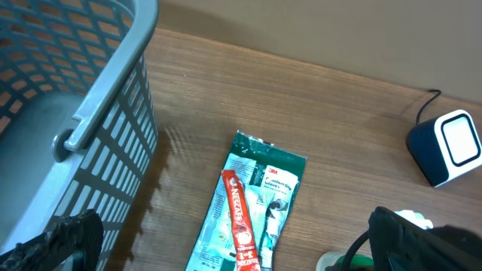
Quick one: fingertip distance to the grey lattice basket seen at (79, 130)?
It measures 11.9 cm.
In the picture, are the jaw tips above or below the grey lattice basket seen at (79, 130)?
The jaw tips appear below the grey lattice basket seen at (79, 130) in the picture.
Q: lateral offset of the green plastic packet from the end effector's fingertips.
My estimate is 4.6 cm to the right.
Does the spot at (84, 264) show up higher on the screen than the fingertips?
No.
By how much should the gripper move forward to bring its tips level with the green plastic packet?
Roughly 29.2 cm.
